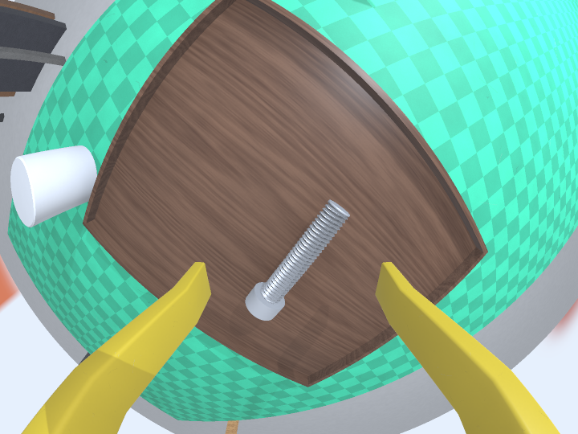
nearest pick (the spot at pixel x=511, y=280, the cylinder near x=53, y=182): The cylinder near x=53, y=182
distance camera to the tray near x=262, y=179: 14 centimetres
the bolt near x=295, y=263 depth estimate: 13 centimetres
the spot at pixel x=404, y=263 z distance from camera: 15 centimetres
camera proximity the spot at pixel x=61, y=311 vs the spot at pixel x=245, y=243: The spot at pixel x=245, y=243
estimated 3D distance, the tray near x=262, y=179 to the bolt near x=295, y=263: 5 centimetres
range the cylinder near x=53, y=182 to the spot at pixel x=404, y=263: 26 centimetres
